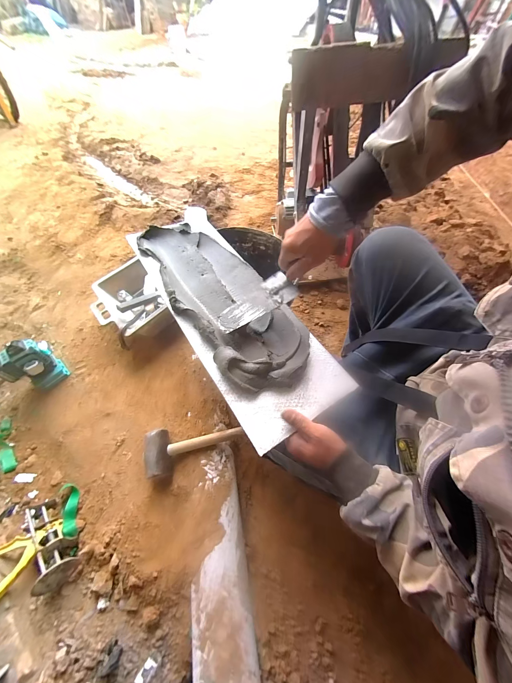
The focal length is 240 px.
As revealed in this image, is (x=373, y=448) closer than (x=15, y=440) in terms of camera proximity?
Yes

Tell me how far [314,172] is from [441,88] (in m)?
0.961

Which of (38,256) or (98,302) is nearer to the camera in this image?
(98,302)

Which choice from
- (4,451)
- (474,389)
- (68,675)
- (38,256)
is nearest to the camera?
(474,389)

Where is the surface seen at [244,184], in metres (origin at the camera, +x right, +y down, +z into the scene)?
(-0.088, -1.228, 1.931)

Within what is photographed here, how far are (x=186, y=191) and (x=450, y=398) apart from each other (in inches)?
84.35

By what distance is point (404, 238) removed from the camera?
0.486 metres

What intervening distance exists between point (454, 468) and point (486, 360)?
0.084 m

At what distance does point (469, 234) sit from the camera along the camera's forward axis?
3.643ft

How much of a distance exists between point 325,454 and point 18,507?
33.28 inches

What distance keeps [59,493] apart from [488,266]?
1718 mm

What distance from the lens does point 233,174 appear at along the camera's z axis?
2.063 m

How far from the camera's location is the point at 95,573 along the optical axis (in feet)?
1.808

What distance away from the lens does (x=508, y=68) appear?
0.760 feet

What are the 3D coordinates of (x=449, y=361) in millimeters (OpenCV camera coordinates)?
(302, 31, 384)

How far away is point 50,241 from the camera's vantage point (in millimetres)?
1466

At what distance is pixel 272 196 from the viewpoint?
178.3cm

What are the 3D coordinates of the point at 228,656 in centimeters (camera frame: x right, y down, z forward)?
(-5.2, 59.1, 45.2)

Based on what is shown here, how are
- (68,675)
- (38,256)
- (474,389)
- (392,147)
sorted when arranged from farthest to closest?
(38,256) → (68,675) → (392,147) → (474,389)

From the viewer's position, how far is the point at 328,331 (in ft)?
3.196

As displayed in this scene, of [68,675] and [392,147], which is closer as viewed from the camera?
[392,147]

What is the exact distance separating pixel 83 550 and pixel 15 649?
0.513ft

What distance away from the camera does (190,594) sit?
1.673 ft
